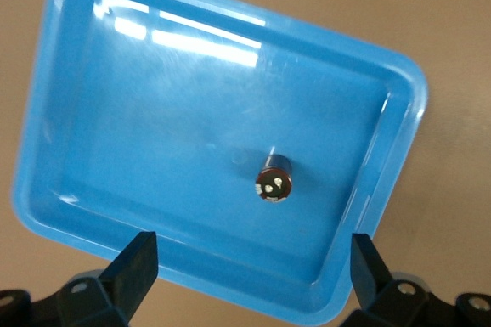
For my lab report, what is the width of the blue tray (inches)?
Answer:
13.0 in
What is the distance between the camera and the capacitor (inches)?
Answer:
10.5 in
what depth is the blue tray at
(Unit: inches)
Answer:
12.2 in
